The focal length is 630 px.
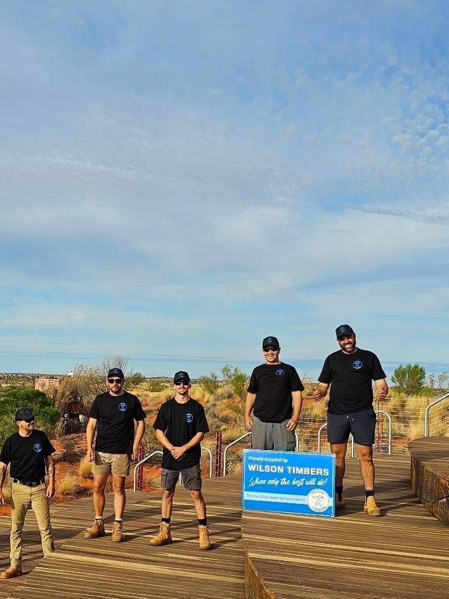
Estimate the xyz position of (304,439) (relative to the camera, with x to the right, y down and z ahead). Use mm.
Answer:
(2182, 4078, 17839)

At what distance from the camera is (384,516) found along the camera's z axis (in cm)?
673

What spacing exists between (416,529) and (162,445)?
2649mm

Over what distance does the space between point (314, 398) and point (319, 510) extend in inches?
750

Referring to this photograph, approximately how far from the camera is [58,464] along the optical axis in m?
17.0

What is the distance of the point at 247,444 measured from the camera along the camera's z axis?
60.0 feet

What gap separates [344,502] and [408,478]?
209 centimetres

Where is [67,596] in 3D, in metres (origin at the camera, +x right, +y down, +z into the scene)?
(-1.31, 2.51, 4.95)

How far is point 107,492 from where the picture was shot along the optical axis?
1174 cm

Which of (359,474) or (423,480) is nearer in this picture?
(423,480)

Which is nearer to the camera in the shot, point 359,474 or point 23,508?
point 23,508

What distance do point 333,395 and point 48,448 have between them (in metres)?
3.14

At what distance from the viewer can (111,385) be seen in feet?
22.0

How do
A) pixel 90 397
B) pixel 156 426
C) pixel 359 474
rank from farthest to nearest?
pixel 90 397
pixel 359 474
pixel 156 426

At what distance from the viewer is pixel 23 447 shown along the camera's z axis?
6.66 meters

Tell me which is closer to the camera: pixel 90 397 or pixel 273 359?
pixel 273 359

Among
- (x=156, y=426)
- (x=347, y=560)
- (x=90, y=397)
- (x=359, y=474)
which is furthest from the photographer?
(x=90, y=397)

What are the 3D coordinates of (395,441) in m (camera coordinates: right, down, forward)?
(5.22, 4.56, 19.95)

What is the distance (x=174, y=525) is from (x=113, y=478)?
142 centimetres

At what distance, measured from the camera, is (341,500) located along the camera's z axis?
23.2ft

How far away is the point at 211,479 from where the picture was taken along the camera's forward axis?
11.4 metres

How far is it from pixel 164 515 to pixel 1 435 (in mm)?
10135

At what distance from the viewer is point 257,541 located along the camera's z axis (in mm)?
5471
